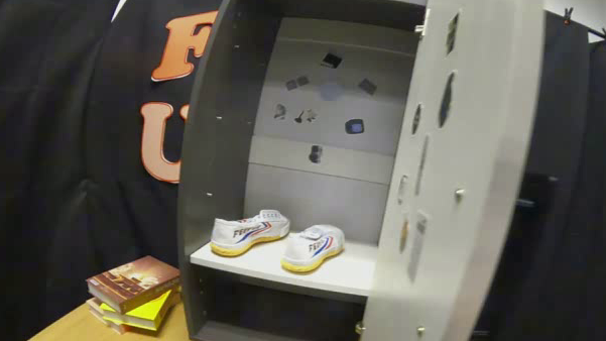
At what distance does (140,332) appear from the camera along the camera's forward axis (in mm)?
659

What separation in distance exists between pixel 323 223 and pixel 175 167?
0.476 meters

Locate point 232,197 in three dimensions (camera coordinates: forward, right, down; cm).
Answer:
(71.2, -15.6, 6.2)

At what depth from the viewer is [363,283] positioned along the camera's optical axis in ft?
1.618

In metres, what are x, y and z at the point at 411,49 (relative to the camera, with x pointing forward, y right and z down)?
(0.693, 0.230, -0.329)

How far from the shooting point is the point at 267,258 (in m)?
0.565

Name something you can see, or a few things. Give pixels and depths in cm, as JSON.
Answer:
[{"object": "shoes", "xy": [313, 248], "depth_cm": 56.8}, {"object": "shoe cabinet", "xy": [296, 176], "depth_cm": 76.8}]

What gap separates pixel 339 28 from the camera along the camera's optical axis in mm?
712

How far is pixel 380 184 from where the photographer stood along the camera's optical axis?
28.81 inches

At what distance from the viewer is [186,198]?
0.524m

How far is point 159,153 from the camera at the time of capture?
92.5cm

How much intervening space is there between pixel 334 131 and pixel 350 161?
8.8 cm

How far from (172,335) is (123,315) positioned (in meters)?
0.137

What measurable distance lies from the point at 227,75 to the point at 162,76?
445 millimetres

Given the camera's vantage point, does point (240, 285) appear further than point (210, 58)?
Yes

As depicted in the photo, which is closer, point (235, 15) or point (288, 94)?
point (235, 15)

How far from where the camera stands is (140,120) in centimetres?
92.2
